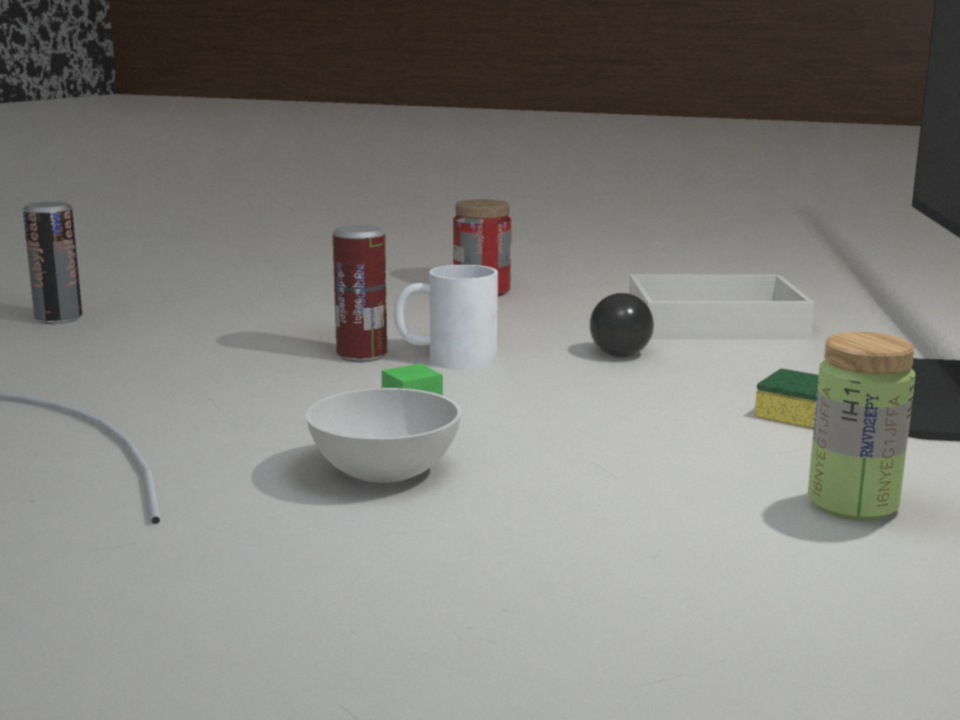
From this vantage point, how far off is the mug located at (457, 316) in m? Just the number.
1.138
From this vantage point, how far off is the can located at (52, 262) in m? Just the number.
1.292
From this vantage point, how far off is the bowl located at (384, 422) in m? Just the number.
0.936
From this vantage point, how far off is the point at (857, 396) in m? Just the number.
0.781
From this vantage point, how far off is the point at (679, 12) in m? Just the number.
4.057
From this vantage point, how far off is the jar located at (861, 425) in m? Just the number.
0.786
